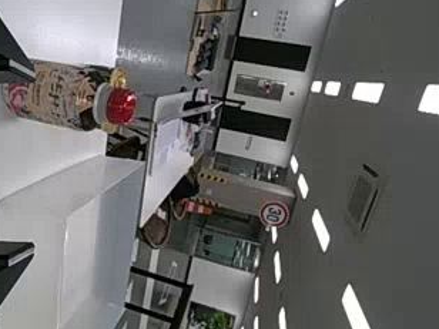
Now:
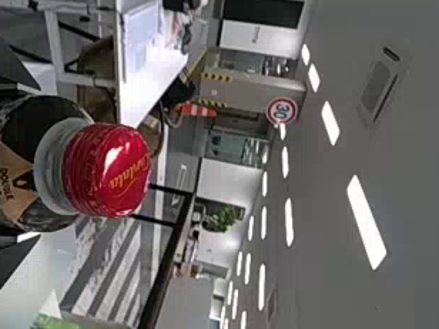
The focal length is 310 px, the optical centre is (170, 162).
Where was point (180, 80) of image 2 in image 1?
[186, 177]
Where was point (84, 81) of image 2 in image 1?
hidden
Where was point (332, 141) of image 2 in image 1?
[323, 248]
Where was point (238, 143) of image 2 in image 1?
[230, 244]
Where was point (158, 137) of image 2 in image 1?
[165, 227]
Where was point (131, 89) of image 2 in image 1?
[154, 181]
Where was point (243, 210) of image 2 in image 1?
[232, 318]
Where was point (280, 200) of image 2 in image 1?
[273, 308]
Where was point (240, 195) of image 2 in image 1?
[230, 301]
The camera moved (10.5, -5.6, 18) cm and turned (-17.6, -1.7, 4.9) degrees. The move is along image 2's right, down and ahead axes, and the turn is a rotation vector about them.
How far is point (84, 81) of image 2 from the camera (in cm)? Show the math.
In image 1: hidden, so can't triangulate
Depth ~ 123.6 cm
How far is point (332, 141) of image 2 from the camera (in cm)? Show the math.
In image 1: (323, 248)
Lens distortion: small
Without the rotation = (323, 248) rotated by (17.6, 1.7, -4.9) degrees = (333, 138)
Shift in y = 138 - 141 = -3 px, too small to triangulate
Depth ~ 492.1 cm
